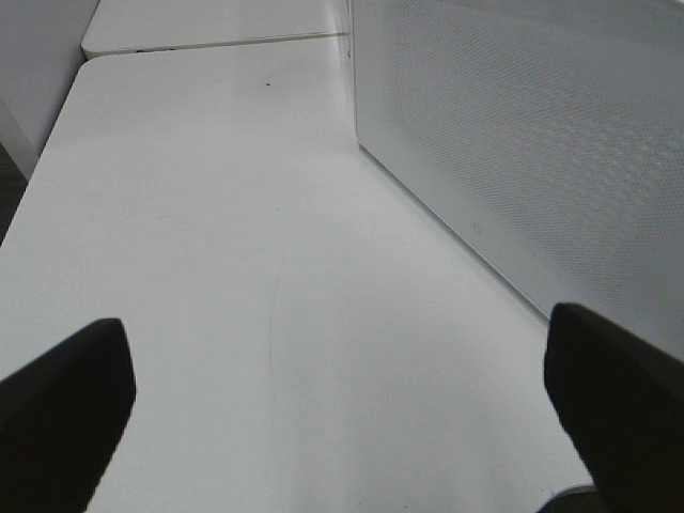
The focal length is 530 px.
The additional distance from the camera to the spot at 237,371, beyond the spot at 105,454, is 11.1 inches.
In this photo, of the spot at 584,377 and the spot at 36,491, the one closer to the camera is the spot at 36,491.
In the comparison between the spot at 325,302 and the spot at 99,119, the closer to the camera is the spot at 325,302.
